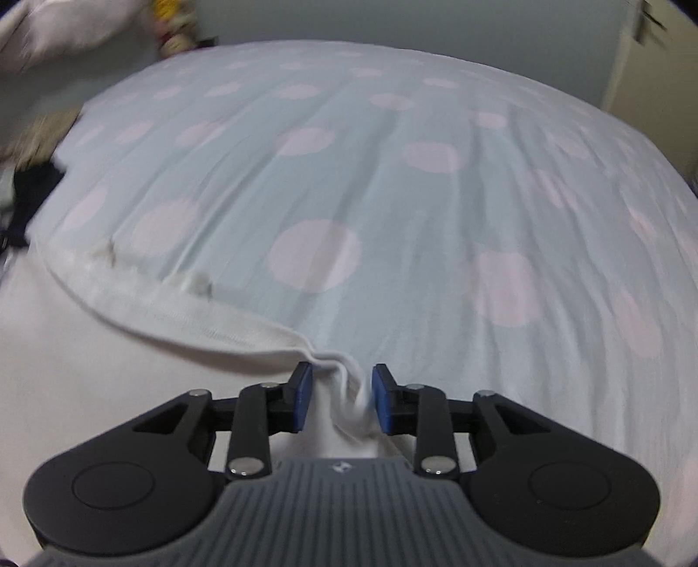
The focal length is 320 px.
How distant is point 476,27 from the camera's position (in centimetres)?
103.7

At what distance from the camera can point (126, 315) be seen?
0.17 metres

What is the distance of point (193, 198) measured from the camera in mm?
284

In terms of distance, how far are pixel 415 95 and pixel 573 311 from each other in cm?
42.2

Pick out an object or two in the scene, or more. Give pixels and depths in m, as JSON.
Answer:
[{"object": "white shirt", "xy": [109, 371], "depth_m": 0.176}]

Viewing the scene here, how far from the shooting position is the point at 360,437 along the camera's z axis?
14.4 cm

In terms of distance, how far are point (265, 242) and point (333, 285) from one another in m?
0.07

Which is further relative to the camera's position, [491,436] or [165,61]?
[165,61]

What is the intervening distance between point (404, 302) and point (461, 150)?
235 mm

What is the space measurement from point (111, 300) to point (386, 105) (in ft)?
1.40

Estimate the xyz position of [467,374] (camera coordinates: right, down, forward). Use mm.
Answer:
(75, 50, 183)

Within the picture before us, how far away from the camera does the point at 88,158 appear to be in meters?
0.37

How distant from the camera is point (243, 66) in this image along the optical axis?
58.4 centimetres

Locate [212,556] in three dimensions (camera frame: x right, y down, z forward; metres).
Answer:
(-0.019, 0.038, 0.032)

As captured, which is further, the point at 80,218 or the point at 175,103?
the point at 175,103

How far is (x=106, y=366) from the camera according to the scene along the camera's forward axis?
6.99 inches

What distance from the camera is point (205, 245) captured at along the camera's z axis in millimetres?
247

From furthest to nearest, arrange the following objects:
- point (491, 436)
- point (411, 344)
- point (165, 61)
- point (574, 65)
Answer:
point (574, 65) → point (165, 61) → point (411, 344) → point (491, 436)
